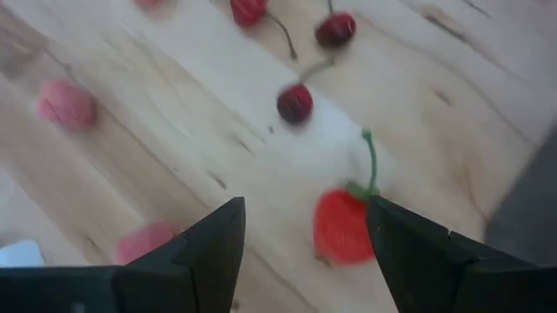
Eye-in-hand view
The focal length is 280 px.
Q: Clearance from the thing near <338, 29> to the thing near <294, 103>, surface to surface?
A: Approximately 3.1 centimeters
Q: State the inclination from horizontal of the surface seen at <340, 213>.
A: Approximately 12°
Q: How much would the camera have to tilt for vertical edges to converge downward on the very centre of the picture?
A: Approximately 8°
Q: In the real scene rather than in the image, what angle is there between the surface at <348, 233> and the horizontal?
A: Approximately 14°
